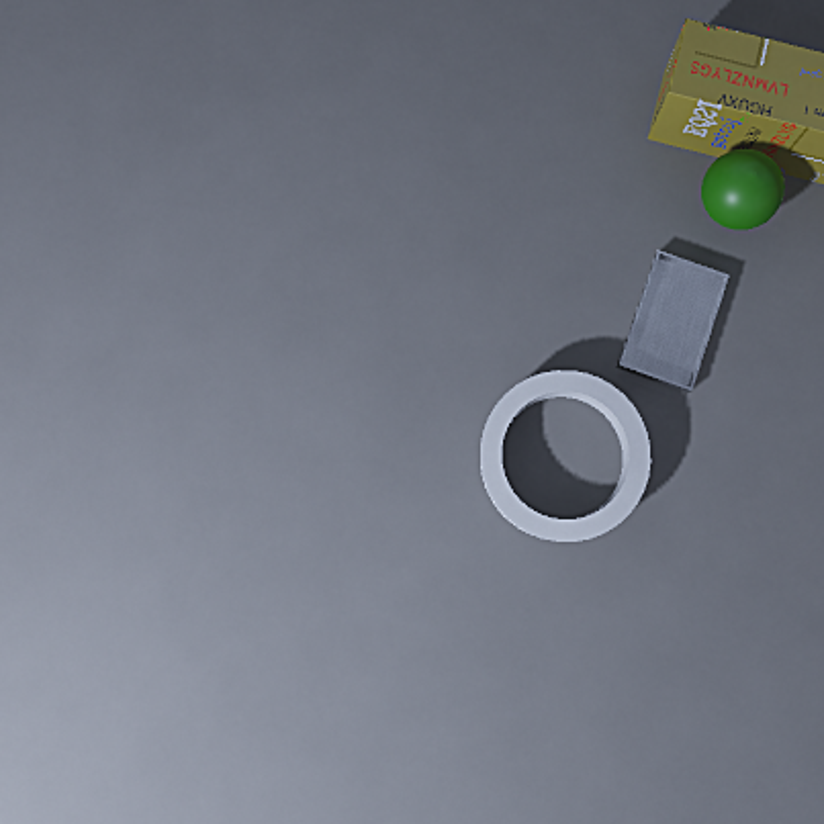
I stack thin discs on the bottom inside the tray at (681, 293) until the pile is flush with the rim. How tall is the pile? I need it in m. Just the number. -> 0.009
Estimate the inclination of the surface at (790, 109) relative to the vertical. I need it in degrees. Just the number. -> 90
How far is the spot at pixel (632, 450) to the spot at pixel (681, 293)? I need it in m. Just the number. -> 0.112
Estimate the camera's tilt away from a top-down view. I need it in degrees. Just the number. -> 8
